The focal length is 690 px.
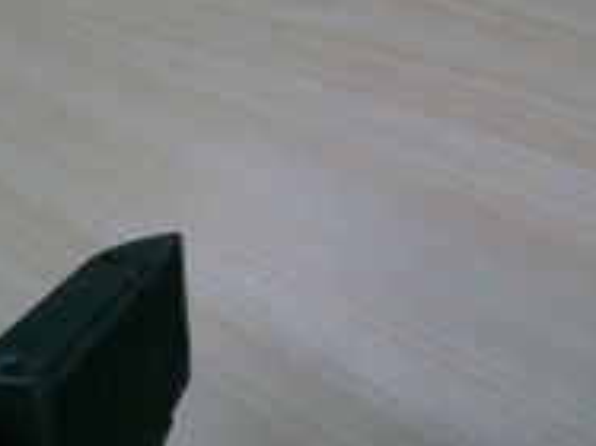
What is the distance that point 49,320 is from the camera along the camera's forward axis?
7.6cm

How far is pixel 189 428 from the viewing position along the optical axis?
0.449 ft

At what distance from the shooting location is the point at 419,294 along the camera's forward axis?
14.4 cm

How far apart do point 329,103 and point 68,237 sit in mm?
74

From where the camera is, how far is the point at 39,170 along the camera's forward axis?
0.632 ft

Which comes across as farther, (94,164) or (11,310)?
(94,164)

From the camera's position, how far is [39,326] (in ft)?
0.244

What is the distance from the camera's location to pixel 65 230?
0.580 ft

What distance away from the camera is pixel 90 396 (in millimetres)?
72

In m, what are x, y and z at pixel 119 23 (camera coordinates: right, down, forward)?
(-0.056, -0.064, 0.229)

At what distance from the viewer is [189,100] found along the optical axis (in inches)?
7.84

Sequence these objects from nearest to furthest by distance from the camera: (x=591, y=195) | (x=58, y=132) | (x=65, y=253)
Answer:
(x=591, y=195) → (x=65, y=253) → (x=58, y=132)

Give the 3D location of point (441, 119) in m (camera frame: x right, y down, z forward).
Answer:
(0.037, -0.027, 0.175)

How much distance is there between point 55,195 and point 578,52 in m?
0.143

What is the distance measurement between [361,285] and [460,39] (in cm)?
8.5

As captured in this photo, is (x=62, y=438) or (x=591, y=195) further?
(x=591, y=195)

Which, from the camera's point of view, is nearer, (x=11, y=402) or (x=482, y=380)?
(x=11, y=402)

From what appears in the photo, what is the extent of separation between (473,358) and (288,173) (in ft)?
0.220

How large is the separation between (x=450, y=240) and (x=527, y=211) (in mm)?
19

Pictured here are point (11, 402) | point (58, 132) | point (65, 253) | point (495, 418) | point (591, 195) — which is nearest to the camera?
point (11, 402)

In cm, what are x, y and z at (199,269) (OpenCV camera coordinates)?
(-2.2, 1.0, 16.1)

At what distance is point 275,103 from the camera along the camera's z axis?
0.626 ft

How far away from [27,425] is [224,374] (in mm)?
78
